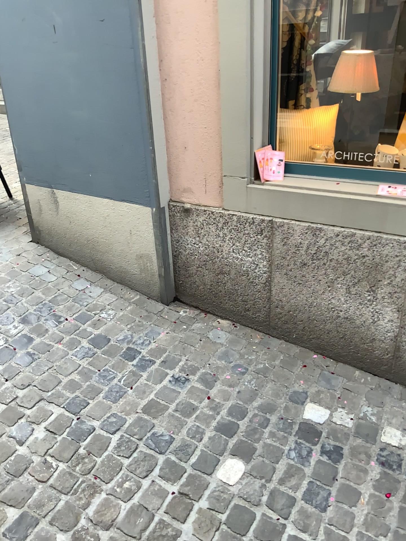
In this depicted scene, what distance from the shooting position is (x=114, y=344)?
2.32 meters

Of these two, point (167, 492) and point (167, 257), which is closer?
point (167, 492)

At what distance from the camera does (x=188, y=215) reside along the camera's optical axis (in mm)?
2422

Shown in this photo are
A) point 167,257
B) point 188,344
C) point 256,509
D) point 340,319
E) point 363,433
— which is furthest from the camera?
point 167,257

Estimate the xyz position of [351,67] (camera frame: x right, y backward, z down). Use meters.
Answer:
(0.66, -1.98, -0.87)

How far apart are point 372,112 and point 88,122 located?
2.37 metres

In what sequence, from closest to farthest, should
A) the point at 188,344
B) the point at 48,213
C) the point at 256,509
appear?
the point at 256,509 → the point at 188,344 → the point at 48,213

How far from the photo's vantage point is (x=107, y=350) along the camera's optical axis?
7.47 feet

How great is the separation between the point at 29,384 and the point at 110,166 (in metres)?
1.20

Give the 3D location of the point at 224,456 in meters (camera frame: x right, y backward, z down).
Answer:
(0.09, -1.76, 0.75)

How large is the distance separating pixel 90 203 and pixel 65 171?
25 cm

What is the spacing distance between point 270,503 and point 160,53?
1.96 meters

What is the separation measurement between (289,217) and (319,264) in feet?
0.85

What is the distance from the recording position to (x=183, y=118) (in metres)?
2.20

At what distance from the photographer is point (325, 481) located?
5.50 ft

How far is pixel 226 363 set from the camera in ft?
7.31

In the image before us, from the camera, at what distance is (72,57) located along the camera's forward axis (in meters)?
2.29

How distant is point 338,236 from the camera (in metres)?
2.01

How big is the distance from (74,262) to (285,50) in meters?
1.80

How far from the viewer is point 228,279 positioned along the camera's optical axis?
2432 mm

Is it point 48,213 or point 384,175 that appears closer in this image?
point 384,175

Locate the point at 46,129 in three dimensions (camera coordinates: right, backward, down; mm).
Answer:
(-907, -2615, -791)
